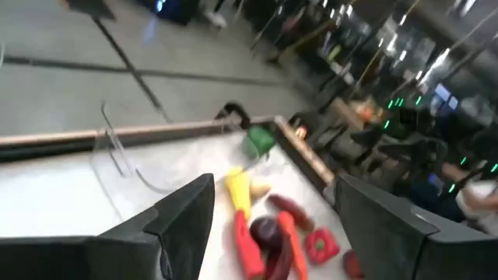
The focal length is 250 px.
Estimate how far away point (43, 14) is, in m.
1.816
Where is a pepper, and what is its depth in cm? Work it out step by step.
Location: (322, 247)
Endpoints: (307, 252), (334, 238)
Size in pixels = sqrt((334 - 307)^2 + (252 - 238)^2) = 30 px
True size ≈ 6.7 cm
Depth = focal length * true size / size in pixels = 250 * 6.7 / 30 = 55.8 cm
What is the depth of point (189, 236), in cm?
7.6
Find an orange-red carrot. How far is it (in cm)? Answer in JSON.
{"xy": [285, 220], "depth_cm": 53.7}
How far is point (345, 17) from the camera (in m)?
3.713
